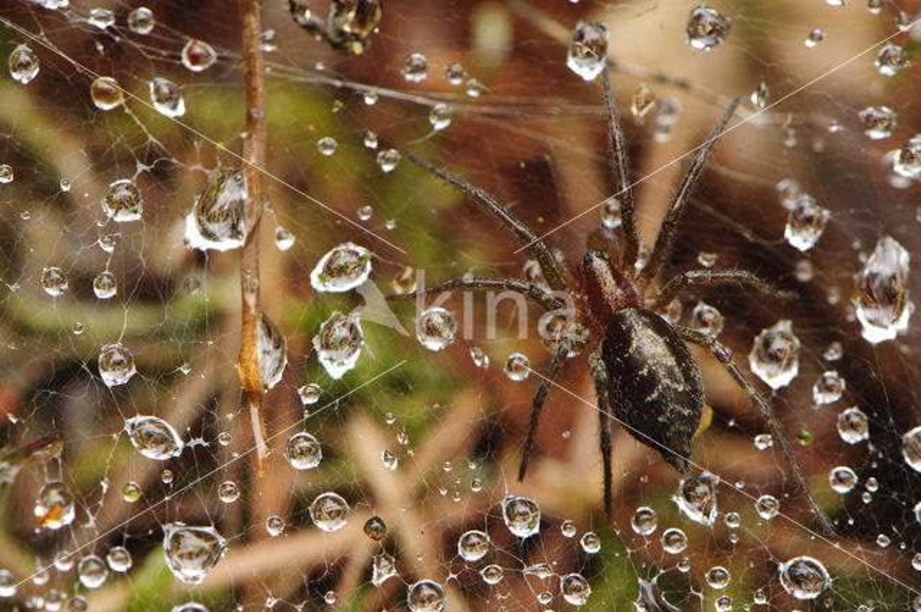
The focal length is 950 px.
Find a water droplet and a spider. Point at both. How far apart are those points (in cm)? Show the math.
Water droplet: pixel (884, 293), depth ≈ 3.2 cm
Spider: pixel (629, 320), depth ≈ 3.0 cm
Gap across the image ≈ 0.9 cm
Depth gap = 3.2 - 3.0 = 0.2 cm
Total distance = √(gap across the image² + depth gap²) = √(0.9² + 0.2²) = 0.9 cm
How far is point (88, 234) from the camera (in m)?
0.030
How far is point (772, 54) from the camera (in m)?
0.035
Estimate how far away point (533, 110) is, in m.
0.034
